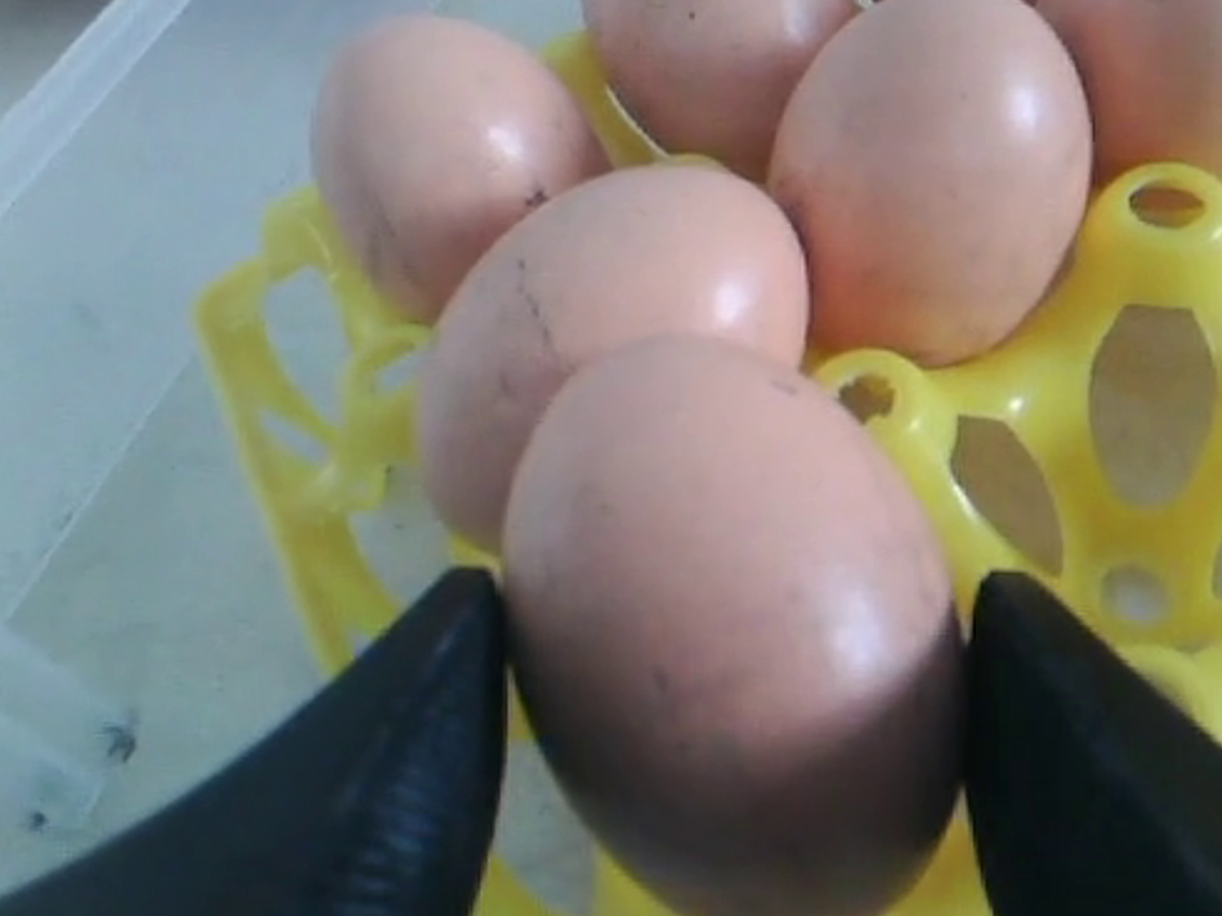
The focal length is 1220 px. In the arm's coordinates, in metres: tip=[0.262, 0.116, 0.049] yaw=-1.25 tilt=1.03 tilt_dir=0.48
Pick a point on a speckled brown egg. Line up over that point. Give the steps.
Speckled brown egg: at (655, 250)
Going straight down, the gripper lands at: (741, 651)
Gap right in the image ~ -0.008 m
Gap up in the image ~ 0.045 m
Image right, in the arm's axes = (cos(yaw), sin(yaw)) = (cos(-1.25), sin(-1.25)) = (0.315, -0.949)
Image up, in the arm's axes = (-sin(yaw), cos(yaw)) = (0.949, 0.315)
Move = gap right * image right + gap up * image up = -0.008 * (0.315, -0.949) + 0.045 * (0.949, 0.315) = (0.040, 0.022) m
Goal = tip + move = (0.262, 0.116) + (0.040, 0.022) = (0.302, 0.138) m
Length of the move = sqrt(0.040**2 + 0.022**2) = 0.046 m
Lined up already (within 0.02 m)? 0.046 >= 0.02, so no
